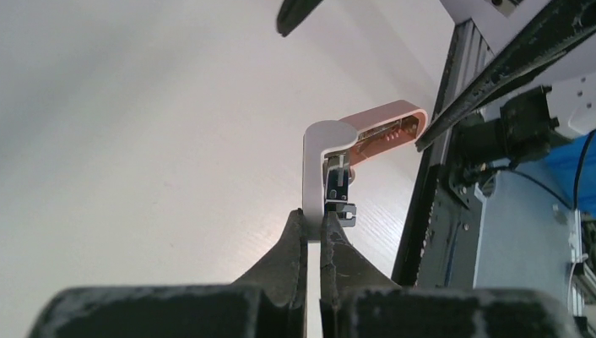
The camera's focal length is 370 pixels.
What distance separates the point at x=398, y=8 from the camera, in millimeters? 554 millimeters
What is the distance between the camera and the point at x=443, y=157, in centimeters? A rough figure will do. 52 centimeters
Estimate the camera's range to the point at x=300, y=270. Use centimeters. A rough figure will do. 9 centimeters
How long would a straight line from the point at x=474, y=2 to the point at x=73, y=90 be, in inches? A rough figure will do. 28 inches
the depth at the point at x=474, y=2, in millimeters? 691 millimeters
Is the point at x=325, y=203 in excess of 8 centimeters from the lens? Yes
